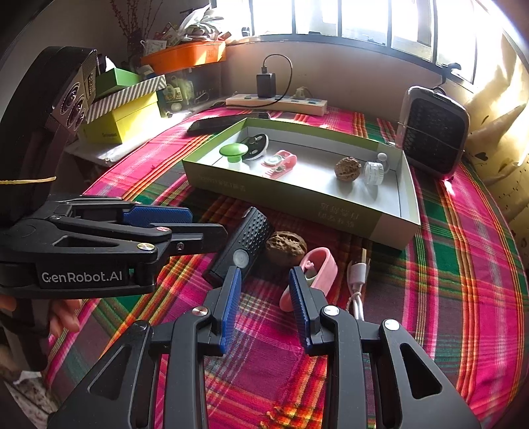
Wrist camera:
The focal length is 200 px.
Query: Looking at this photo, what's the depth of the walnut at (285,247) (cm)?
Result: 13.7 centimetres.
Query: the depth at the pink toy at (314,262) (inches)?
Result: 5.4 inches.
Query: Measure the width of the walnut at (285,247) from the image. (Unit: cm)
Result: 2.8 centimetres.
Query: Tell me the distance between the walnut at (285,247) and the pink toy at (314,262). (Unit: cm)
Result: 2.3 centimetres.
